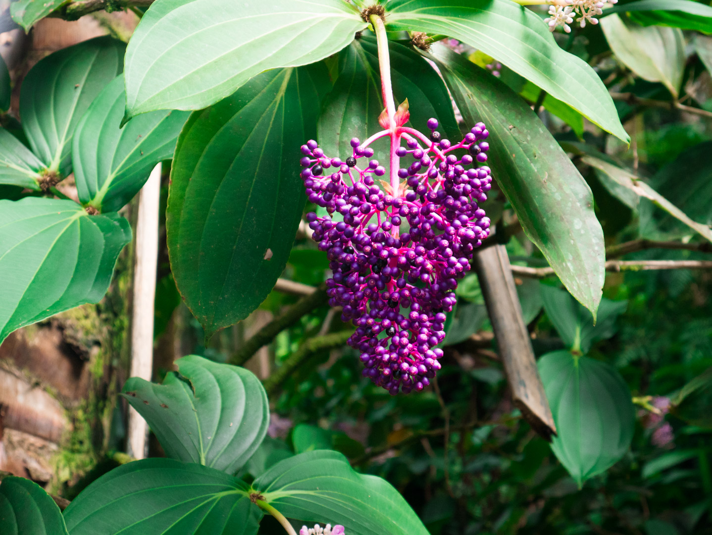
**Question:** Depth of the pink flower stalk from the viewer? Measure in millimetres. Return JSON.
**Answer:** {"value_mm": 628}

**Question:** Compared with the wooden stake at (144, 302), is the large green leaf at (533, 177) closer to the camera? Return JSON.
**Answer:** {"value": true}

**Question:** Estimate the distance that separates the wooden stake at (144, 302) and the large green leaf at (533, 177). Measure in millimetres. Return JSON.
**Answer:** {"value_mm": 596}

**Question:** I want to know how far the spot at (407, 70) is from the camera. Measure in millimetres. Return JSON.
**Answer:** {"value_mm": 709}

